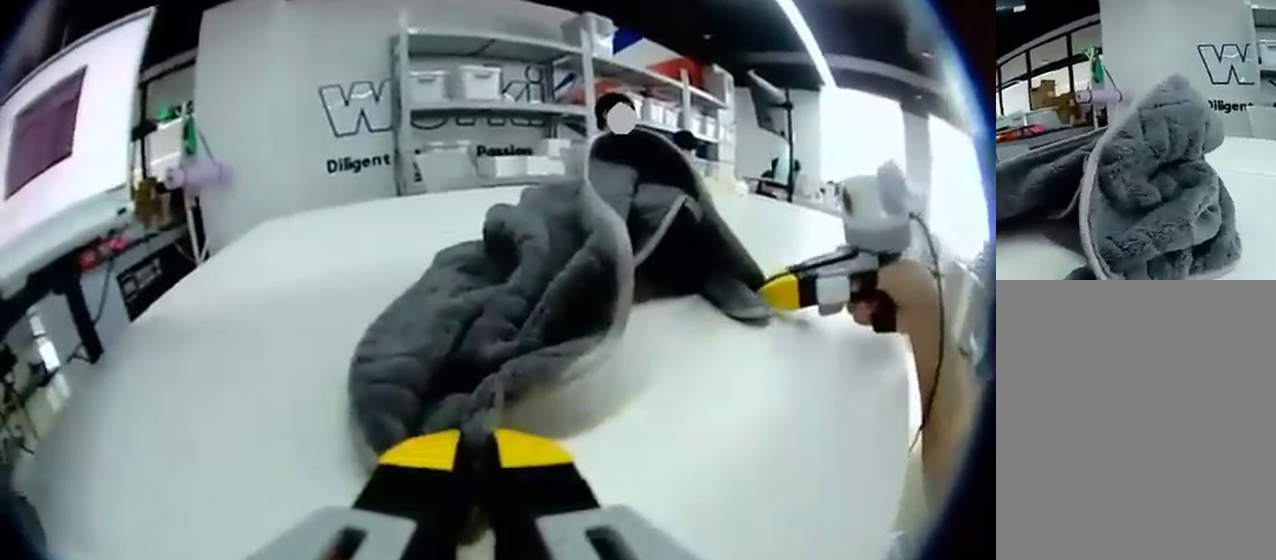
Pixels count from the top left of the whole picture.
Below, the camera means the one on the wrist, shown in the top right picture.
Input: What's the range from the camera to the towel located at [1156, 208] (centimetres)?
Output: 14.9 centimetres
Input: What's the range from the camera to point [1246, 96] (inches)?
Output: 95.4 inches
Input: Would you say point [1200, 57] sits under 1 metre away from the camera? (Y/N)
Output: N
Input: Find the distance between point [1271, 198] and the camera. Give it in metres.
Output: 0.289 metres
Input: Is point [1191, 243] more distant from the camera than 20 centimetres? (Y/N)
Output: N
